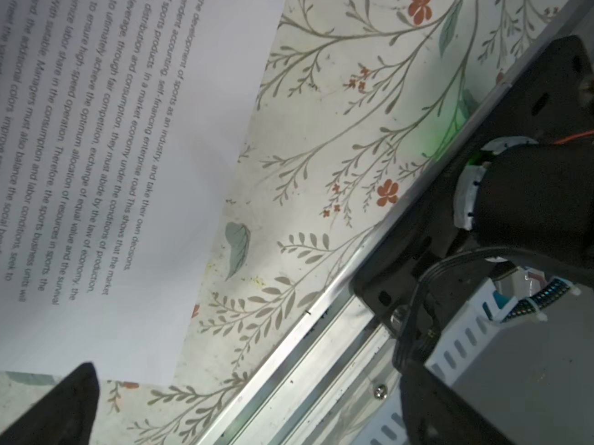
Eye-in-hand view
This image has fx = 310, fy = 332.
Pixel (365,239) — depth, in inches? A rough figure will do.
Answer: Depth: 7 in.
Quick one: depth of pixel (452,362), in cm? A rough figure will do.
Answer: About 24 cm from the camera.
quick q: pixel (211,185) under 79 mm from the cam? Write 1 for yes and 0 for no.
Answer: 0
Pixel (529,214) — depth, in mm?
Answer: It's 164 mm away.
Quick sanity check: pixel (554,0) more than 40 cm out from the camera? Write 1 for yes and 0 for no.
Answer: 0
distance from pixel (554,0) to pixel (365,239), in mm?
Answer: Estimated: 178 mm.
